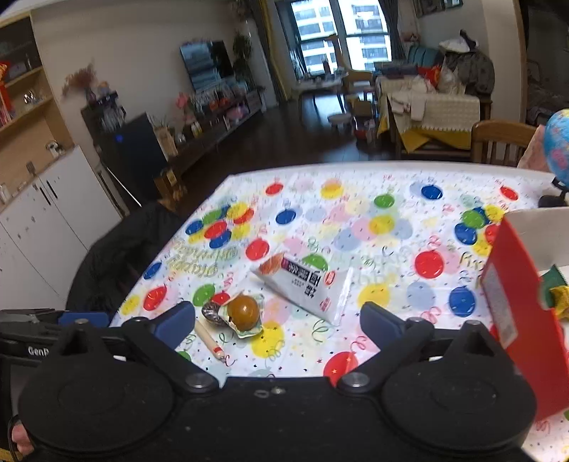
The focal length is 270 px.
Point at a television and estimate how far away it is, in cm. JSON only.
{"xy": [206, 64], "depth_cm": 304.0}
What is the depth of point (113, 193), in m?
2.00
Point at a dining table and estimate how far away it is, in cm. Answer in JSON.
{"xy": [355, 170], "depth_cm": 53.8}
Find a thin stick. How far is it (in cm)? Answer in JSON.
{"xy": [208, 339], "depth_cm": 31.4}
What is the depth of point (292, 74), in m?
4.05
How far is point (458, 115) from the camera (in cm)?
137.2
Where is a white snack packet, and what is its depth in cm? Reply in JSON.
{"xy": [305, 284], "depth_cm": 31.3}
